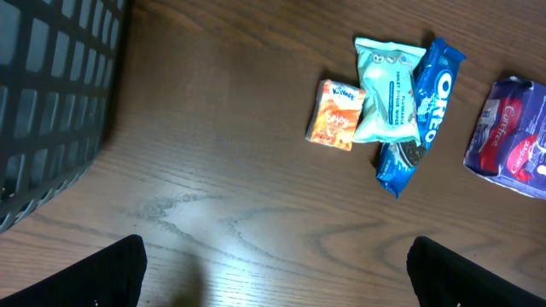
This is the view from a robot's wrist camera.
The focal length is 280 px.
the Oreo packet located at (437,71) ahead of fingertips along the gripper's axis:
26.4 centimeters.
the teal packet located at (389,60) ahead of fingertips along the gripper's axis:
25.5 centimeters.
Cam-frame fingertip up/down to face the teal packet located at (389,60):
Up.
